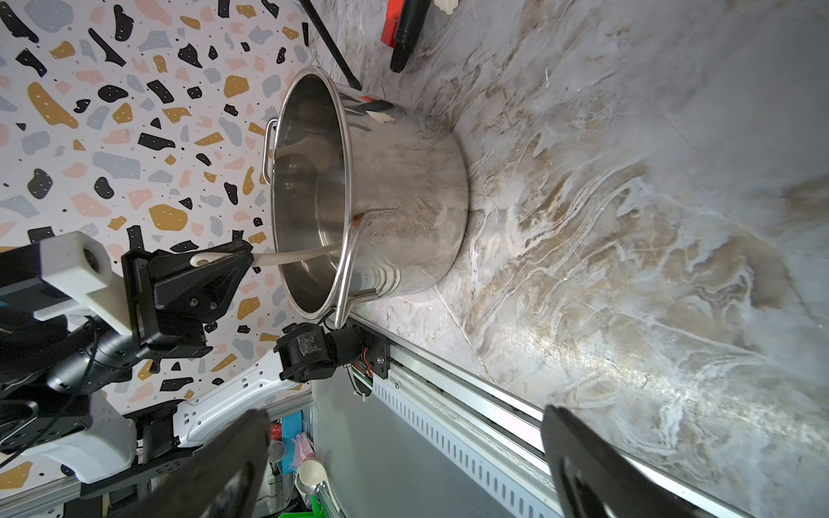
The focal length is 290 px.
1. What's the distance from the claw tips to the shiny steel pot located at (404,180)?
8.8 inches
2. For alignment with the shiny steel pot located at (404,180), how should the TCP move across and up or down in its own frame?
left 0.3 inches, up 0.9 inches
